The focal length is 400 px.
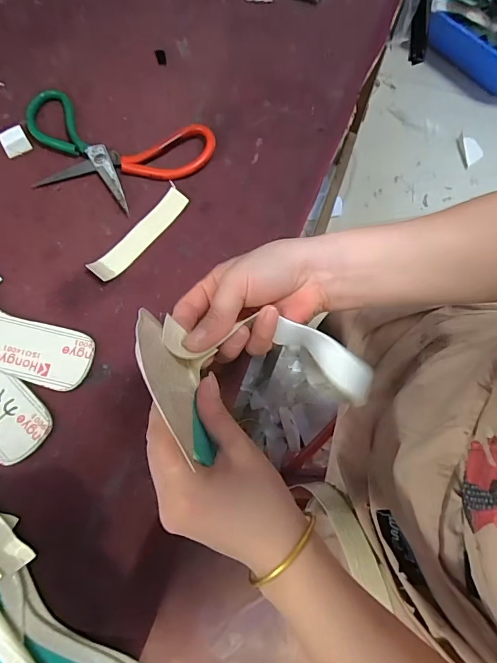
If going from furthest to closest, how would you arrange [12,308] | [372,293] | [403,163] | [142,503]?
[403,163]
[12,308]
[142,503]
[372,293]

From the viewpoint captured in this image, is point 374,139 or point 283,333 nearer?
point 283,333

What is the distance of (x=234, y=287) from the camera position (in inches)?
10.59

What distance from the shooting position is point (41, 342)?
365mm

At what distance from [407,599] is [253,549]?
0.182 metres

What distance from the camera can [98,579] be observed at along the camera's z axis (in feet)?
1.024

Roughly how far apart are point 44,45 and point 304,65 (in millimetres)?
318

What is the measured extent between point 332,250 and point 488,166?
4.198 feet

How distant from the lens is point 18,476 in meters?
0.332

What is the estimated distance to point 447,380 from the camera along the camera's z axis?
36.1 cm

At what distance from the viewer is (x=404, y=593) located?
1.094 ft

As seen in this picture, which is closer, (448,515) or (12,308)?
(448,515)

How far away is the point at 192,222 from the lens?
409 mm

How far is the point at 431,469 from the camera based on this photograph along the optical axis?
0.301 metres

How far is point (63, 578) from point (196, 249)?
0.975 ft

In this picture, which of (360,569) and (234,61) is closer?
(360,569)

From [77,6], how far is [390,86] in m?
1.177

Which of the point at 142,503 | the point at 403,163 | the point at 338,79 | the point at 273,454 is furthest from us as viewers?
the point at 403,163

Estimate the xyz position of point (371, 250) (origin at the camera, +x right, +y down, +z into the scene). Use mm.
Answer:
(85, -56, 280)

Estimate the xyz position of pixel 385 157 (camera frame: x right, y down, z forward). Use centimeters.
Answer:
(43.4, -55.2, 128.0)

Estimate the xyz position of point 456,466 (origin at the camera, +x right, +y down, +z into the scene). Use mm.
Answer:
(154, 100, 299)

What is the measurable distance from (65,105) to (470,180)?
3.837 feet

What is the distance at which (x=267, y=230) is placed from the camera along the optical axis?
409mm
